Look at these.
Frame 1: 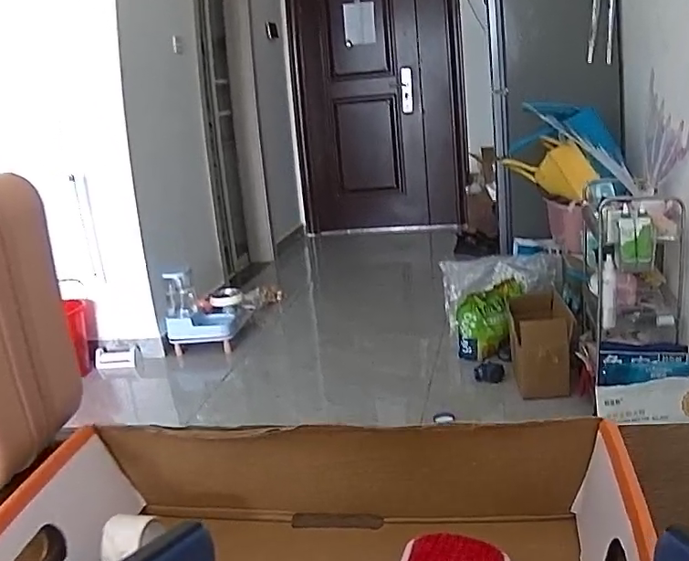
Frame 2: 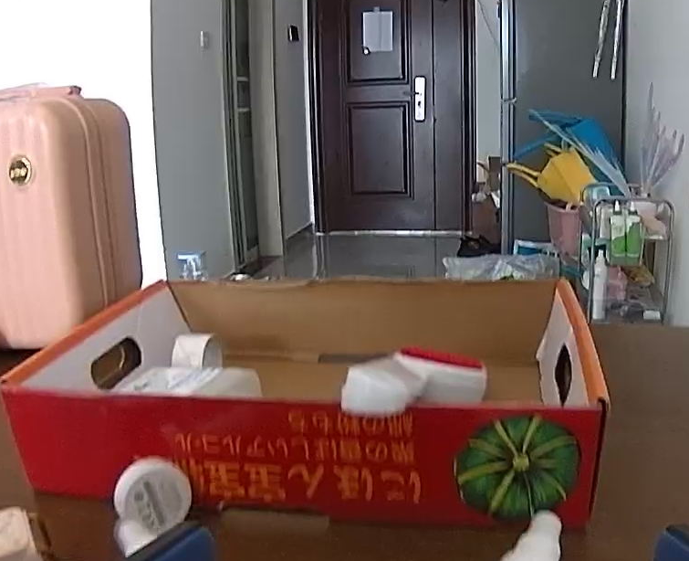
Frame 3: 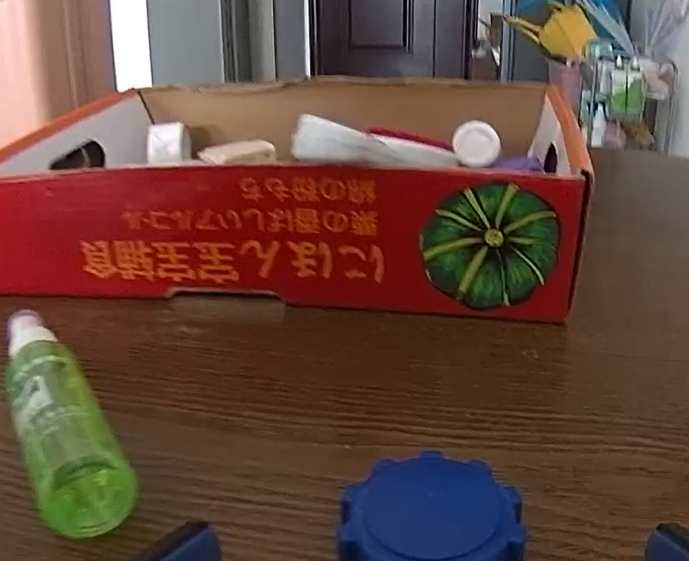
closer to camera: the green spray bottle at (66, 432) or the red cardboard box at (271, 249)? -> The green spray bottle
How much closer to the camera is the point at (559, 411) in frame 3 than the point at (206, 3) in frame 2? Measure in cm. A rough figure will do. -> 303 centimetres
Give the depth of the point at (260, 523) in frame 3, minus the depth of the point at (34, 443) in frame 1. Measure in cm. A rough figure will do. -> -29 centimetres
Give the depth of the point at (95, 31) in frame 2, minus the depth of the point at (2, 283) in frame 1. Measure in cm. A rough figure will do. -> 230 centimetres
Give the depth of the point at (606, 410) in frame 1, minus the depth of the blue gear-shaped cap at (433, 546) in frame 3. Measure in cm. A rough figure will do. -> 133 centimetres
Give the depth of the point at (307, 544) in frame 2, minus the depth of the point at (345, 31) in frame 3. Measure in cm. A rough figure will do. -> -438 centimetres
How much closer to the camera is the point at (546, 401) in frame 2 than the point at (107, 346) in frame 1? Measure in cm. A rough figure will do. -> 253 centimetres
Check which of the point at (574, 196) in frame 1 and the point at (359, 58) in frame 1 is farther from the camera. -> The point at (359, 58) in frame 1
